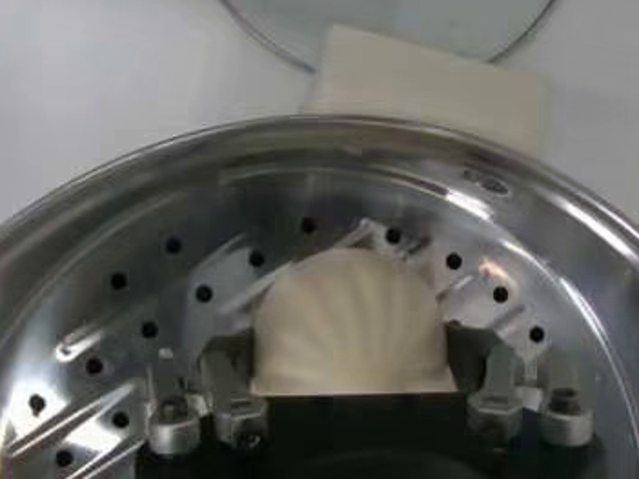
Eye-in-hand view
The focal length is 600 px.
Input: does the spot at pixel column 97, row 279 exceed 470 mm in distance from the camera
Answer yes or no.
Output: No
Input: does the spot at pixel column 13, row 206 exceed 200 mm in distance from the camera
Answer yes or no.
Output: Yes
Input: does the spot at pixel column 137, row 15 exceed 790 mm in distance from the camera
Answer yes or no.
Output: No
